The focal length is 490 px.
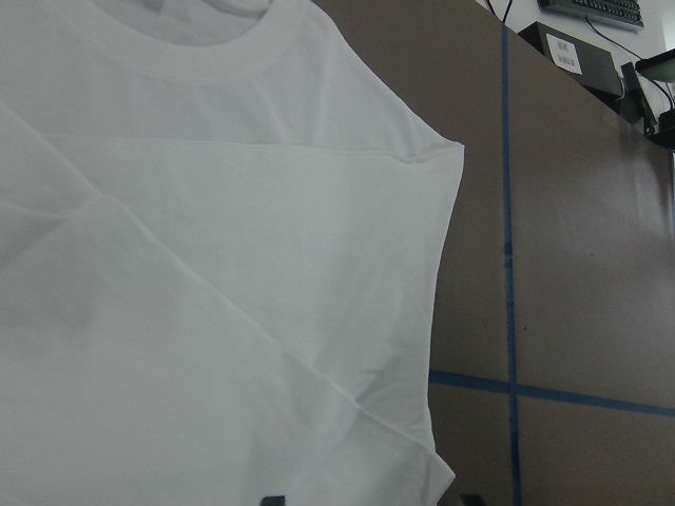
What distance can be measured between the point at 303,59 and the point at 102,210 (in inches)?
7.44

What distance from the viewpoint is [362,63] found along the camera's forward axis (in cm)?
40.3

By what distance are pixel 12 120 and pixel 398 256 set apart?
254 mm

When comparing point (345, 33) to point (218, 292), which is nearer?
point (218, 292)

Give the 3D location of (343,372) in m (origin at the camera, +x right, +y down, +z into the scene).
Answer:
(0.003, 0.076, 0.320)

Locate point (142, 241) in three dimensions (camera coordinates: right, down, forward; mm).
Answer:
(-106, -8, 267)

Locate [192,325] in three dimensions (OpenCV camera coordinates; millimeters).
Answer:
(-81, 39, 273)

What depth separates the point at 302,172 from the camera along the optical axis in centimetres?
34.1

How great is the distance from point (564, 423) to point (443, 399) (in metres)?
0.166

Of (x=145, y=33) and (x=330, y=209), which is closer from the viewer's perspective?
(x=145, y=33)

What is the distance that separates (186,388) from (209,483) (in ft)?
0.169

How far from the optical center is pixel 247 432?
10.93 inches

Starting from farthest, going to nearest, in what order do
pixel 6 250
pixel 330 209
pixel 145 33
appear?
pixel 330 209 > pixel 145 33 > pixel 6 250

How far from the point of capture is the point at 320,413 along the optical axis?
30.5 cm

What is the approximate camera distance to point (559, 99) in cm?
59.8

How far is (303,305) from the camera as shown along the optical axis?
0.317 meters

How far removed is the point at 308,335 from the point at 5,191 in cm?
18.1

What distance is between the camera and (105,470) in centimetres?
23.4

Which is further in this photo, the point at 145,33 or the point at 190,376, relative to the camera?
the point at 145,33

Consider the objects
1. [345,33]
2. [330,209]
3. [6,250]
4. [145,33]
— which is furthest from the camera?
[345,33]

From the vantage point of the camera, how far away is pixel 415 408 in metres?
0.346

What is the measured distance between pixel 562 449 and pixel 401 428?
0.212m

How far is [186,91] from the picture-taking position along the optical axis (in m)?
0.303
